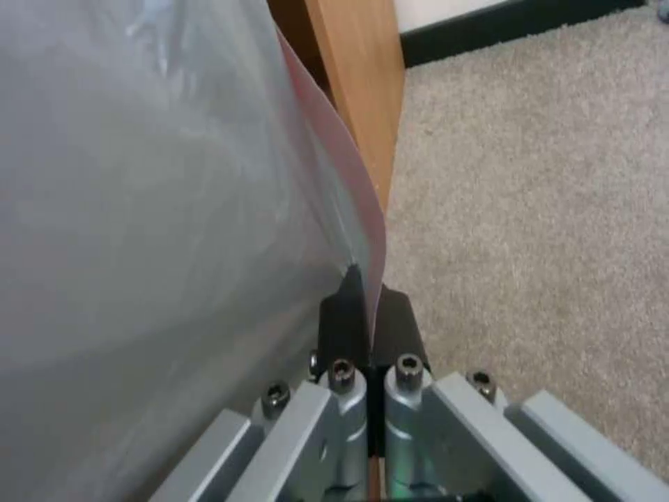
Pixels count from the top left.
Looking at the point at (352, 97) and the point at (580, 406), the one further back is the point at (352, 97).
The nearer to the camera, of the point at (640, 199) and the point at (561, 144), is the point at (640, 199).
Between the point at (540, 100) and the point at (582, 327), the more distant from the lens is the point at (540, 100).
In the real scene, the point at (540, 100) and the point at (640, 199) are separated by 18.1 cm, point to point.
The distance separating the point at (352, 97) and the point at (582, 327) is roughly 31.0 cm.
The depth at the point at (553, 229) is 39.0 cm.
